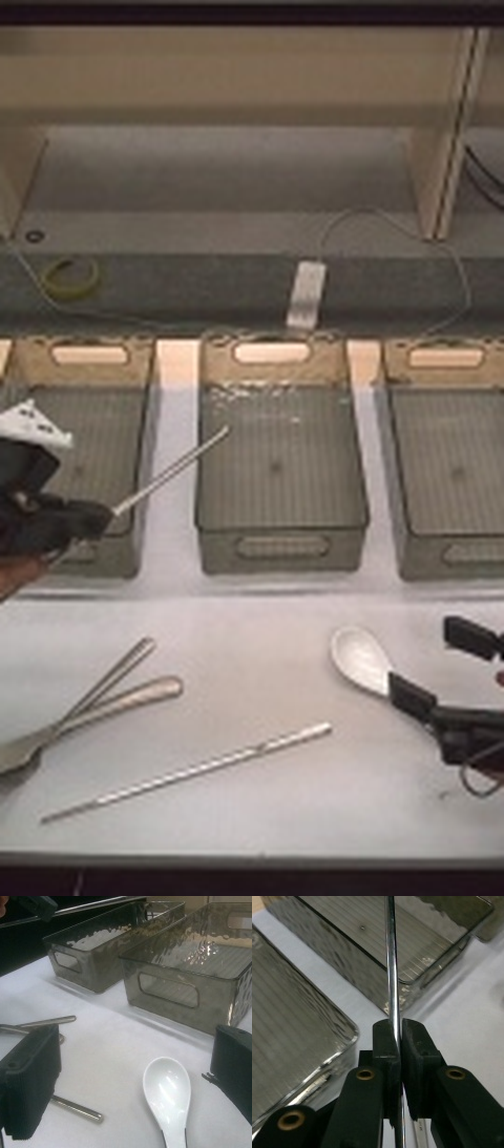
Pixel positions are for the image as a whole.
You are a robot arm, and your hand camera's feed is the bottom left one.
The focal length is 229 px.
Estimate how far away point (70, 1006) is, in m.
0.372
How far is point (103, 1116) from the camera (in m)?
0.211
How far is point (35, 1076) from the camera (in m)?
0.074
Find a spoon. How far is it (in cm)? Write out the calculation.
Pixel: (166, 1093)
Edge pixels: (147, 1102), (189, 1102)
Size in pixels = 189 - 147 = 42 px
Physical size: about 3.6 cm
Distance = focal length * physical size / size in pixels = 229 * 3.6 / 42 = 19.6 cm
